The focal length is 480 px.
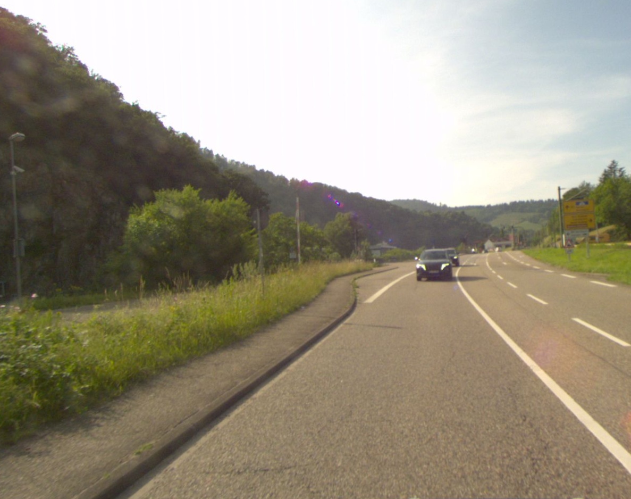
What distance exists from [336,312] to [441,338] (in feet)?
14.9

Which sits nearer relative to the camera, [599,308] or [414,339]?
[414,339]

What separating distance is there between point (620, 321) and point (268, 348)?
7.46m

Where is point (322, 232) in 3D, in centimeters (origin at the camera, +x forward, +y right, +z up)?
(5278, 146, 180)

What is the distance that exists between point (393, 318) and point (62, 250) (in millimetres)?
80770

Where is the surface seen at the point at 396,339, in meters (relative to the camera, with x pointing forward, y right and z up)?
(9.18, 1.66, -1.74)

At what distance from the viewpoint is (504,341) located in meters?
8.29

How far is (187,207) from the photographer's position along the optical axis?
3468 centimetres

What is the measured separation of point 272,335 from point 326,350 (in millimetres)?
1743

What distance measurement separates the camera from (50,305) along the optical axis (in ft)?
85.5

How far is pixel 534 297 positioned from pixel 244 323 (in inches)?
415

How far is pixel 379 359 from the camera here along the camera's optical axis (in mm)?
7585

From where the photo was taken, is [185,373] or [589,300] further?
[589,300]

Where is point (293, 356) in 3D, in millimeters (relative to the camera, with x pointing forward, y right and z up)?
(7955, -251, -1713)

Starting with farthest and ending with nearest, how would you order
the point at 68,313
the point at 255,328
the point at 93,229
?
the point at 93,229, the point at 68,313, the point at 255,328

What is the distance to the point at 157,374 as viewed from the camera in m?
6.71

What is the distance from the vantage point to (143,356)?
6.96 meters

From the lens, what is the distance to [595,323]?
30.7 feet

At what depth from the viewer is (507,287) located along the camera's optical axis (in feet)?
62.9

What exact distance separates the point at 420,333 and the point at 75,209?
8667 centimetres

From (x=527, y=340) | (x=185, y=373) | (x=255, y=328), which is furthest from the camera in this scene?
(x=255, y=328)

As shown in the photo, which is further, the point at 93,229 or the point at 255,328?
the point at 93,229

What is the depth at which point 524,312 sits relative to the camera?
38.6ft
